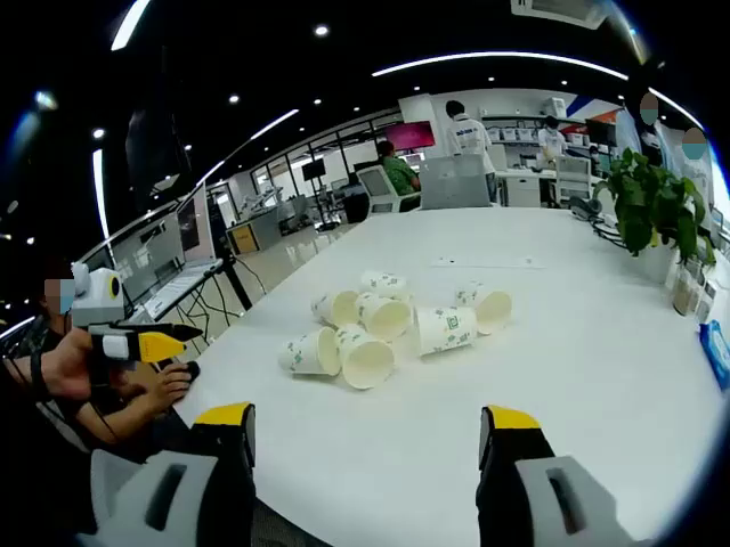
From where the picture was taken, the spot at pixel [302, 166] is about 3874 mm away.
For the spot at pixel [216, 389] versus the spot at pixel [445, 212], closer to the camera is the spot at pixel [216, 389].
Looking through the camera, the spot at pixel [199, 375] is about 412 mm away.
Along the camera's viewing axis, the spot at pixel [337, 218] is 4750 mm out.
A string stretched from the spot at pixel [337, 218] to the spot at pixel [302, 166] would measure 1308 mm.
